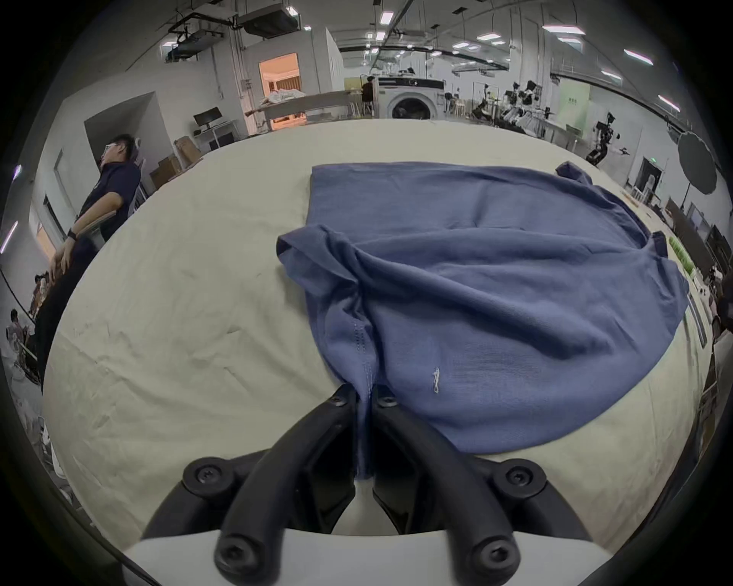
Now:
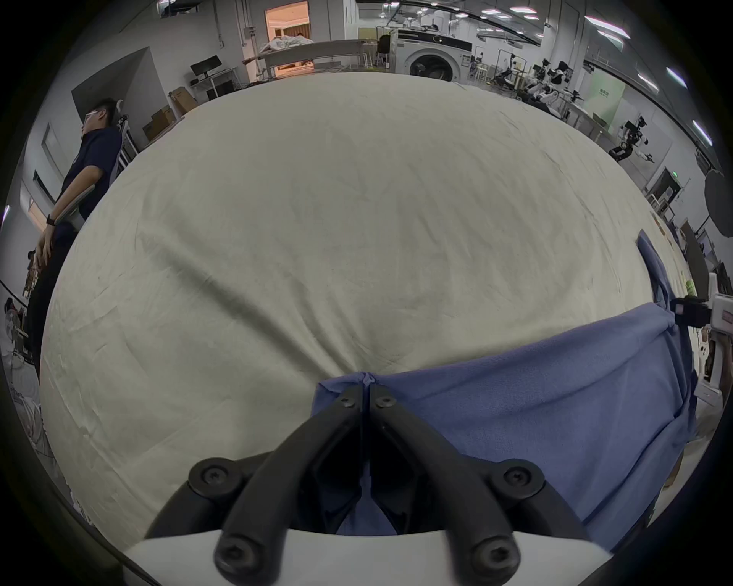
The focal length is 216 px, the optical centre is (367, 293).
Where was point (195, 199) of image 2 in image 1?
[242, 196]
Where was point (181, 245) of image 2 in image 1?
[236, 216]
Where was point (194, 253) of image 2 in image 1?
[249, 217]
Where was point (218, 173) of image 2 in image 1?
[258, 182]
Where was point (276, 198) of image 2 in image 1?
[307, 189]
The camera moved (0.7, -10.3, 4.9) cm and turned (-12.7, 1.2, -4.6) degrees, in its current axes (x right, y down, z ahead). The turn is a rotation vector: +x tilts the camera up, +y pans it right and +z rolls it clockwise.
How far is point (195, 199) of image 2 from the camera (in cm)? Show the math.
Match in image 1: (242, 196)
Lens distortion: too large to triangulate
Depth by eye ≈ 15.3 cm
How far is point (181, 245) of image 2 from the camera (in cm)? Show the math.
Match in image 1: (236, 216)
Lens distortion: too large to triangulate
Depth by eye ≈ 12.9 cm
